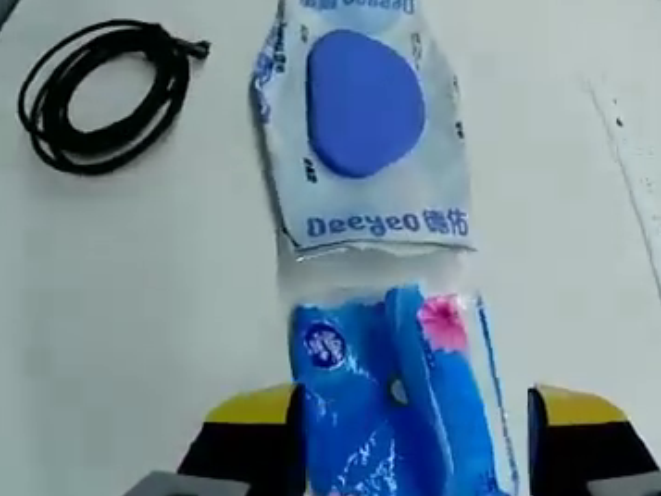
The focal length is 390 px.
### From where the camera stands, is the wipes pack at column 360, row 113 or the table at column 113, row 285 closer?
table

### How far off is the spot at column 289, row 36 from whoever took this picture, in cm? A rough figure will do. Leave out the unit.
24

### What's the z-distance of the spot at column 393, row 204 from the camera, in cm? A rough figure will do. Leave out the unit.
21

### Range to the blue tissue pack at column 399, row 419, in cm? A rough figure will do. Leave out the unit.
17

### Seen from the camera, which is farther off, the spot at column 445, row 173 or the spot at column 456, row 37?
spot at column 456, row 37

### How far off is the spot at column 532, row 189 from the spot at column 506, row 117, in cm? A rough figure will do. Leave out the unit.
6

### Who is nearer to the camera, the spot at column 237, row 160 or the spot at column 532, row 189?
spot at column 237, row 160

